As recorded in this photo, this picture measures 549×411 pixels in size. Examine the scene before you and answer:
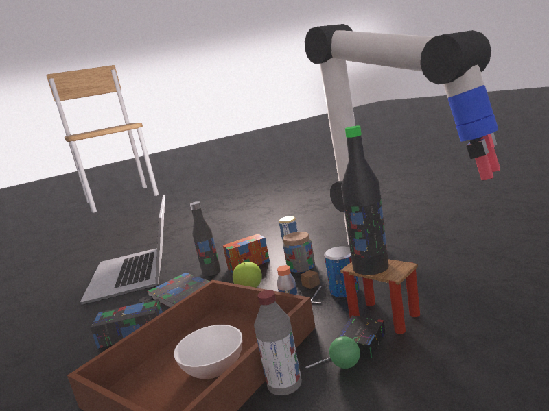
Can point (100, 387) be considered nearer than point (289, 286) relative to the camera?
Yes

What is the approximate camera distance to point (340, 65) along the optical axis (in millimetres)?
1106

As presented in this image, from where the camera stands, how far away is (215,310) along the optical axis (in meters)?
1.086

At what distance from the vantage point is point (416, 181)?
6.305 ft

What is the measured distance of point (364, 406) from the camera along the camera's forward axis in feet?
2.268

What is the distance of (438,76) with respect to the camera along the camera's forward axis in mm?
825

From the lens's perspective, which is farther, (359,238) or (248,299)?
(248,299)

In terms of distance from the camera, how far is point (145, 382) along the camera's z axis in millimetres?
851

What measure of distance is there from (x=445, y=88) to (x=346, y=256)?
42.7 cm

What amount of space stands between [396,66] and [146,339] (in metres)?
0.820

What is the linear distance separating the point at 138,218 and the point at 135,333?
4.440 ft

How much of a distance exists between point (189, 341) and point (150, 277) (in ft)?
1.705

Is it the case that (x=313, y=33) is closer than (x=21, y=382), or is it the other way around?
(x=21, y=382)

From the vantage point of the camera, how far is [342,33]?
1.049 m

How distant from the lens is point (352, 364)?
2.516ft

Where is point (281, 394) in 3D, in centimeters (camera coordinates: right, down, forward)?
(1.3, 33.6, 75.0)

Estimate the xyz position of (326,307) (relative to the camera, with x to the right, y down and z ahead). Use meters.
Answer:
(0.124, 0.245, 1.008)
